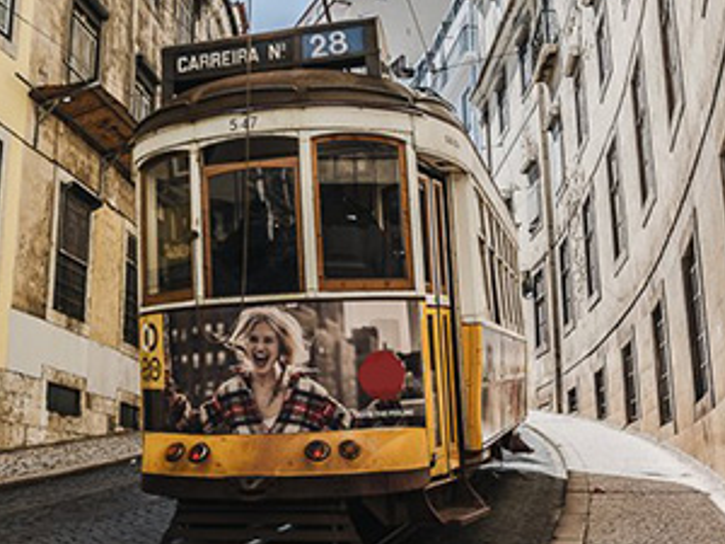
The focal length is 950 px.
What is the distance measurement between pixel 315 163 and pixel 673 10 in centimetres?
729

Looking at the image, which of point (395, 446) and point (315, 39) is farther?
point (315, 39)

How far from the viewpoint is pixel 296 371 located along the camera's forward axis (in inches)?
240

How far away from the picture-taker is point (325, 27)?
24.1 ft

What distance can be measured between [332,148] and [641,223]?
9.71 metres

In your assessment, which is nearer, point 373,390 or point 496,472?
point 373,390

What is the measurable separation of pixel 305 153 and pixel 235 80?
2.78 feet

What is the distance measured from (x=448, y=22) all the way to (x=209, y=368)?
35.1 meters

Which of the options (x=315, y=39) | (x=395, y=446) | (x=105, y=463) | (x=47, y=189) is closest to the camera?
(x=395, y=446)

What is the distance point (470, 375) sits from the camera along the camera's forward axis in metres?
7.05

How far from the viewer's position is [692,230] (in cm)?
1144

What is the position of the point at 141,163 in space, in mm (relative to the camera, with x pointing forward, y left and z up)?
(6904, 1641, 808)

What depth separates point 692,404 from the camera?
12.1 m

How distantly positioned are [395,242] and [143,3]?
1406cm

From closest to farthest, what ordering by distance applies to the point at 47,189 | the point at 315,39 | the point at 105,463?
the point at 315,39 → the point at 105,463 → the point at 47,189

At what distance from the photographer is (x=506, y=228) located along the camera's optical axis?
31.5ft

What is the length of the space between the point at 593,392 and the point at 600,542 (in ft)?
45.9

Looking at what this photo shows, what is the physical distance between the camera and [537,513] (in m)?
8.82

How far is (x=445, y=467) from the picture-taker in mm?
6552

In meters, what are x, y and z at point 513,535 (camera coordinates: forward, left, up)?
(7.84, -1.16, -2.07)

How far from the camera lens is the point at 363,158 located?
21.4 feet

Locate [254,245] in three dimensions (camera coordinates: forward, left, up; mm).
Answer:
(6340, 724, 178)

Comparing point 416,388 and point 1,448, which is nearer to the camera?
point 416,388
